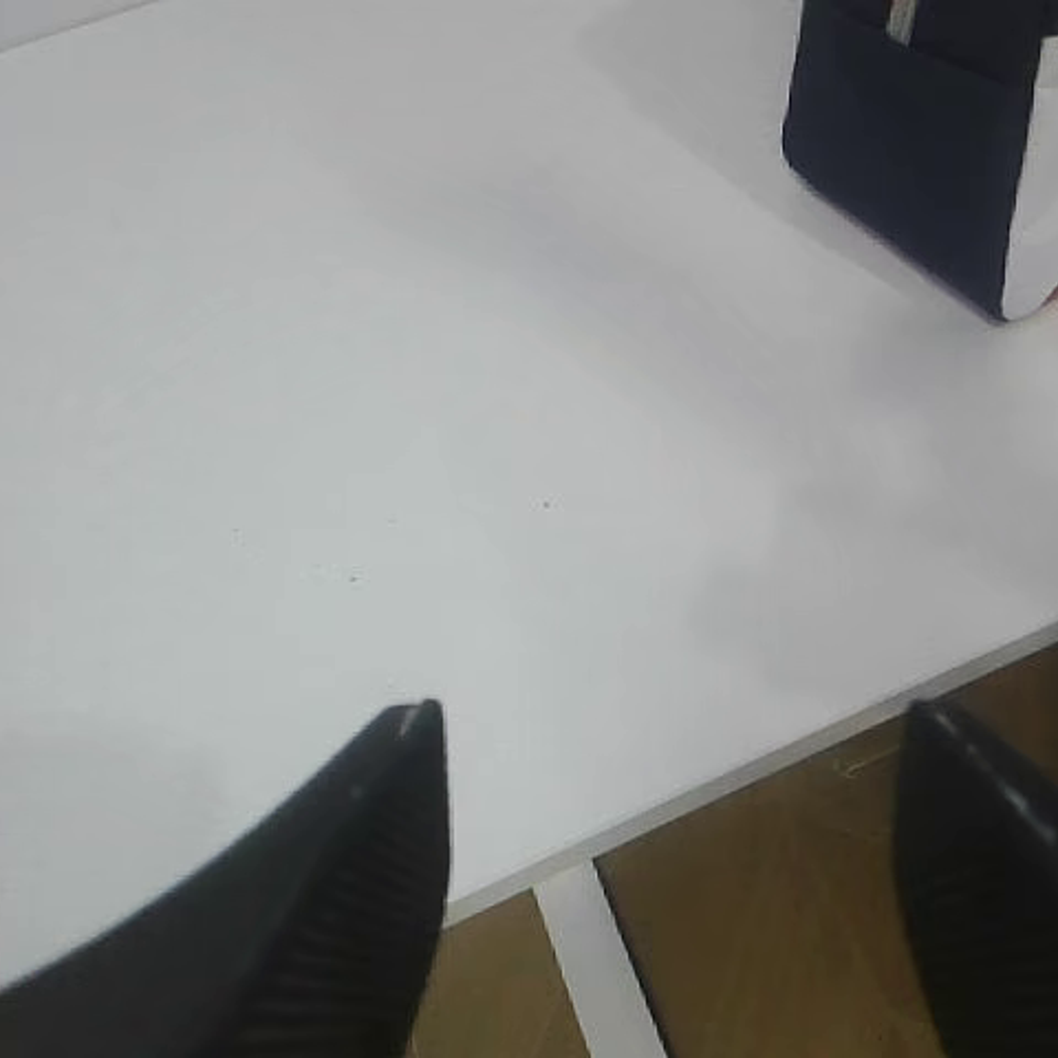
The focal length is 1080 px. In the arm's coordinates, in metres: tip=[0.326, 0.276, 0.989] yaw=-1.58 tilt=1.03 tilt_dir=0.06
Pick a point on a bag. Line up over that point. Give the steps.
Bag: at (1017, 142)
Where the gripper would land: below the picture
Gap right in the picture ≈ 0.106 m
Gap up in the picture ≈ 0.271 m
Picture right, in the arm's axes = (cos(yaw), sin(yaw)) = (cos(-1.58), sin(-1.58)) = (-0.009, -1.000)
Picture up, in the arm's axes = (-sin(yaw), cos(yaw)) = (1.000, -0.009)
Move = gap right × picture right + gap up × picture up = 0.106 × (-0.009, -1.000) + 0.271 × (1.000, -0.009) = (0.270, -0.108) m
Target = tip + move = (0.326, 0.276) + (0.270, -0.108) = (0.596, 0.168) m
Length of the move = √(0.270² + (-0.108)²) = 0.291 m
Lined up to begin with (within 0.02 m)? 0.291 ≥ 0.02, so no
